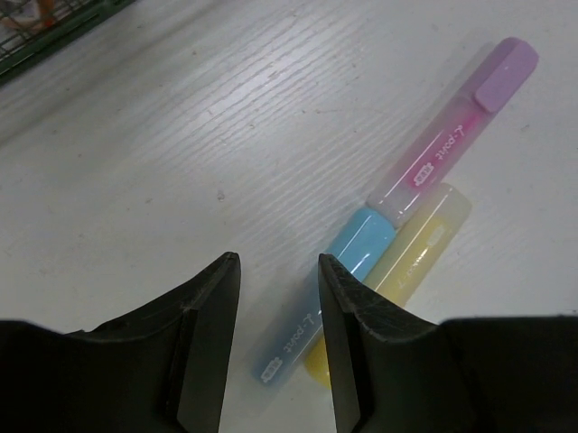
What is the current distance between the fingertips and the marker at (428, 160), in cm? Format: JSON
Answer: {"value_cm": 9.3}
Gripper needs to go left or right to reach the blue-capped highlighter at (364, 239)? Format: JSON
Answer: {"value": "right"}
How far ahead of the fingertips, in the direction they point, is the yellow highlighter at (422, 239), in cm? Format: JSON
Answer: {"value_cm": 2.4}
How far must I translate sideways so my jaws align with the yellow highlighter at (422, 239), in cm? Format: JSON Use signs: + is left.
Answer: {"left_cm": -7.2}
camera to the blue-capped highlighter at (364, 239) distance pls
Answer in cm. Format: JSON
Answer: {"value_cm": 17.6}
